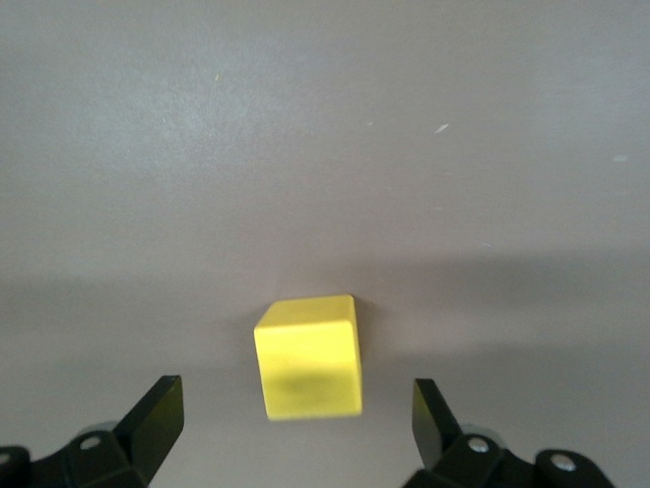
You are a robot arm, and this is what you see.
1. Which is closer to where the photo was taken from, the yellow block or the table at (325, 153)?
A. the table
B. the yellow block
B. the yellow block
2. Find the true width of the yellow block.
A. 0.05 meters
B. 0.07 meters
C. 0.03 meters
A. 0.05 meters
